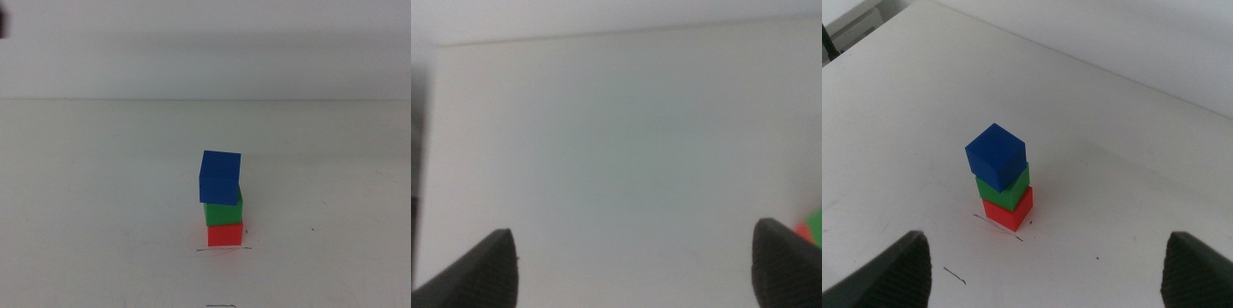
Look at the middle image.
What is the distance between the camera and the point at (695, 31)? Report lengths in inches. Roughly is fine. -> The depth is 23 inches.
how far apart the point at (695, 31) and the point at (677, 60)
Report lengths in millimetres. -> I get 61 millimetres.
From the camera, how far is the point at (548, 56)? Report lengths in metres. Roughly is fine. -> Close to 0.59 metres.
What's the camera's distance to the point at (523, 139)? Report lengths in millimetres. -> Maybe 535 millimetres.
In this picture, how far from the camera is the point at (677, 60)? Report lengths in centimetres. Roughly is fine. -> Looks like 57 centimetres.
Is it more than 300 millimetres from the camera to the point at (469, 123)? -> Yes.
